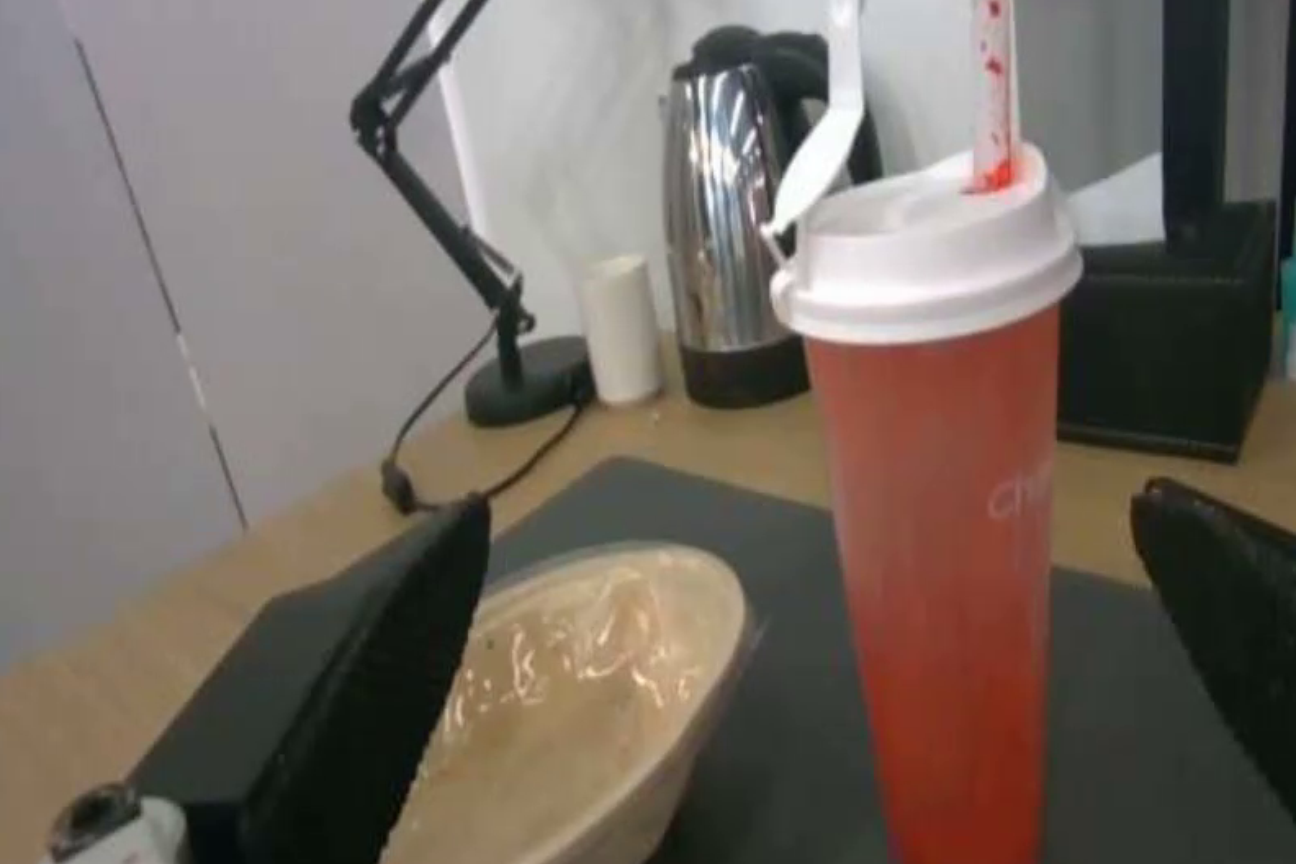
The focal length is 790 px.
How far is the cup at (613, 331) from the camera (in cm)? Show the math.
Real span ≈ 6.8 cm
Edge pixels: (585, 336), (656, 324)
Span in the image = √((656 − 585)² + (336 − 324)²) = 72 px
Depth = focal length × real span ÷ span in the image = 790 × 6.8 ÷ 72 = 74.6 cm
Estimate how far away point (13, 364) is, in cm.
93.9
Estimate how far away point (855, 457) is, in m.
0.23
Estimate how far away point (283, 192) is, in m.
1.07
